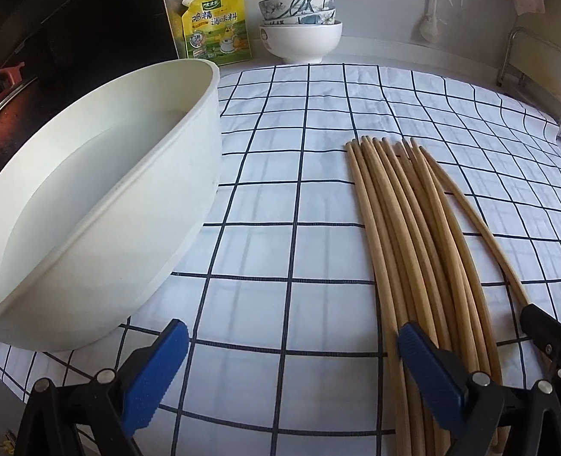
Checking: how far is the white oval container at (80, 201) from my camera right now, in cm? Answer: 17.5 cm
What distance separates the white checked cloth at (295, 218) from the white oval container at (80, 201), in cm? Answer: 18.0 cm
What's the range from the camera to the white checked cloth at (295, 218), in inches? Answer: 6.6 in
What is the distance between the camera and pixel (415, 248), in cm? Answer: 13.8 cm
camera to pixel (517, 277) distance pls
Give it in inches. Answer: 4.7 in
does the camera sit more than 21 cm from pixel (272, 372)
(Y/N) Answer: N
